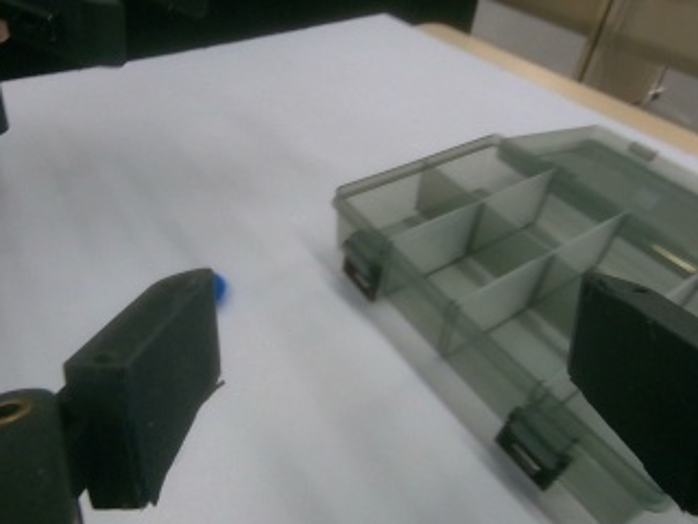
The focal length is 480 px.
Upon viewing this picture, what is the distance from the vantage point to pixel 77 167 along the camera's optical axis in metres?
0.336

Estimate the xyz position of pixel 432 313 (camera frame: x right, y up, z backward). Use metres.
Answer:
(0.039, -0.024, -0.218)

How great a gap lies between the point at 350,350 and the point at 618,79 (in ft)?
5.795

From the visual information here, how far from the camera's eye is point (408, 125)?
1.330 ft

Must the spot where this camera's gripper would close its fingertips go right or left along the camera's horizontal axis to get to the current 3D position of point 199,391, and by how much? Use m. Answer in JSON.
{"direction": "left", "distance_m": 0.036}

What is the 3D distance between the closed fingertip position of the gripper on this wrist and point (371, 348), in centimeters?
12.9

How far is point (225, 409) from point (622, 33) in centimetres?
165.6

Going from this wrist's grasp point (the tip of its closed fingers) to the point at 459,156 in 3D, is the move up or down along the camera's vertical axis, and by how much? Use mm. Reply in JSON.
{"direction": "up", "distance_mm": 73}

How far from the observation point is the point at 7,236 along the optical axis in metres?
0.281

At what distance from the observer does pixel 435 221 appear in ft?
0.805

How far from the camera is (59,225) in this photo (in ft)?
0.950

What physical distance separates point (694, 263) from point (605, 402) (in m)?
0.200

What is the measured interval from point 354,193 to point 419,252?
5.0 cm

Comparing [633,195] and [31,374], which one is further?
[633,195]

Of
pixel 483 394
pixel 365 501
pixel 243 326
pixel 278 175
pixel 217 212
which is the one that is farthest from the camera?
pixel 278 175

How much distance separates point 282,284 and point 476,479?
137 millimetres

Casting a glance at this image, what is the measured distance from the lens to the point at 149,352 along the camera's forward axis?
0.067 meters

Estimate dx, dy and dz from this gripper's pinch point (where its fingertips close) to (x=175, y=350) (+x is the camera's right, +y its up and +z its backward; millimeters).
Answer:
(-37, -7, 37)

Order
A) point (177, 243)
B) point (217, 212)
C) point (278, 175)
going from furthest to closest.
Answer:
point (278, 175), point (217, 212), point (177, 243)

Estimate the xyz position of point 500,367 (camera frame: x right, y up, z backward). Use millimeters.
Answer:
(61, -43, -190)

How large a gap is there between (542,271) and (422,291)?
67 mm

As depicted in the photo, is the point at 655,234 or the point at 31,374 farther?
the point at 655,234

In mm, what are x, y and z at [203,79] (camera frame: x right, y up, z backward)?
(-138, 173, -449)

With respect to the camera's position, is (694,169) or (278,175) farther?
(694,169)

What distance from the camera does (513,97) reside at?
457 mm

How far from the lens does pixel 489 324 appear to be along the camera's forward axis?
24.2cm

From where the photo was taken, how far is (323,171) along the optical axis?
0.347 metres
